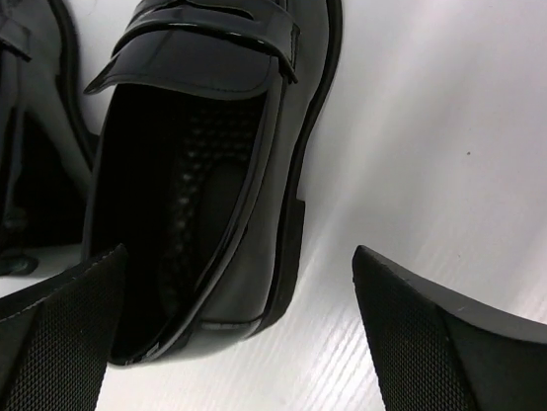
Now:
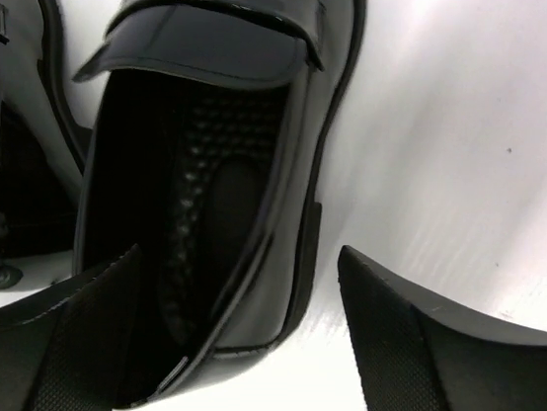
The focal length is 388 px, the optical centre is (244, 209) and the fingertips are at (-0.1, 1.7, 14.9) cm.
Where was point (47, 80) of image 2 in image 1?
[64, 92]
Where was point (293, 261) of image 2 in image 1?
[274, 251]
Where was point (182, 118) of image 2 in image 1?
[180, 125]
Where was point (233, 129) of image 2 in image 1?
[224, 135]
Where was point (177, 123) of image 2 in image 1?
[175, 130]
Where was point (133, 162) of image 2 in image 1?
[135, 164]
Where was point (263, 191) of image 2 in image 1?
[240, 190]
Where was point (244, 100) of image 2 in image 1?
[234, 109]
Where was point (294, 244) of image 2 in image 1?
[274, 236]
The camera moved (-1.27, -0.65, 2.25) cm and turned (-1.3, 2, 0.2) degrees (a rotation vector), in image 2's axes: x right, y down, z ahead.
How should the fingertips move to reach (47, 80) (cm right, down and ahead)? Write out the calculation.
Same point in image 1: (64, 92)
Lens distortion: small
With the camera's turn undone = (64, 92) rotated by (1.3, -2, -0.2) degrees = (45, 81)
Disparity in x = 45 − 47 = -2 px, too small to triangulate
Depth ≈ 23.8 cm
Right of the camera = (x − centre x) × depth ÷ focal length = (47 − 244) × 23.8 ÷ 388 = -12.1 cm
Down from the camera = (y − centre y) × depth ÷ focal length = (80 − 209) × 23.8 ÷ 388 = -7.9 cm
Offset = (right, down, depth) − fingertips = (-12.1, -7.9, 23.8) − (-0.1, 1.7, 14.9) = (-12.0, -9.6, 8.9) cm
If I closed now, would that point be between the fingertips? no
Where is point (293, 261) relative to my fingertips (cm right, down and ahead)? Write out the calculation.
Same point in image 1: (274, 251)
Lens distortion: small
With the camera's turn undone = (274, 251) rotated by (1.3, -2, -0.2) degrees = (260, 242)
Disparity in x = 260 − 293 = -33 px
Pixels from centre = 260 − 244 = 16 px
Depth = (focal length × move right − pixels from centre × move ahead) ÷ disparity = (388 × (-1.27) − 16 × 2.25) ÷ (-33) = (-492.76 − 36) ÷ (-33) = -528.76 ÷ (-33) = 16.0 cm
Right of the camera = (x − centre x) × depth ÷ focal length = (293 − 244) × 16.0 ÷ 388 = 2.0 cm
Down from the camera = (y − centre y) × depth ÷ focal length = (261 − 209) × 16.0 ÷ 388 = 2.1 cm
Offset = (right, down, depth) − fingertips = (2.0, 2.1, 16.0) − (-0.1, 1.7, 14.9) = (2.1, 0.4, 1.1) cm
If I closed now, would that point be between the fingertips? maybe
